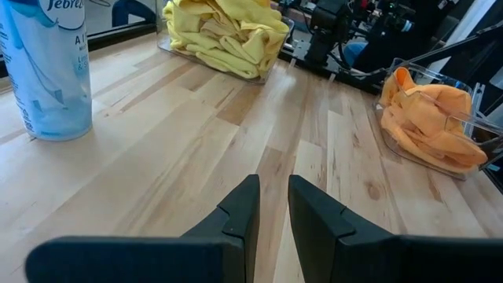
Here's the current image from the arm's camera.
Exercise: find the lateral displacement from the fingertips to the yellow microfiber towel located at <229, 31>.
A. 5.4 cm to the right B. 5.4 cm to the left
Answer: B. 5.4 cm to the left
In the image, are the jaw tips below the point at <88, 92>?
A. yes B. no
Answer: A. yes
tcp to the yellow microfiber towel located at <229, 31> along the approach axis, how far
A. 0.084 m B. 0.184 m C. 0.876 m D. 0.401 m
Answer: D. 0.401 m
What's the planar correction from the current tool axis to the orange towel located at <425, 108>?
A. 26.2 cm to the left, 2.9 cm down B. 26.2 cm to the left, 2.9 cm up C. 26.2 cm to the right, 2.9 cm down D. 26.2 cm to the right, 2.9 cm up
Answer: C. 26.2 cm to the right, 2.9 cm down
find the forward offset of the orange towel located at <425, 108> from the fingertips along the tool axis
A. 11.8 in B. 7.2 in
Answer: A. 11.8 in
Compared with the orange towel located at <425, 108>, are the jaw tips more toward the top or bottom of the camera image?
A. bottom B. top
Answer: A. bottom
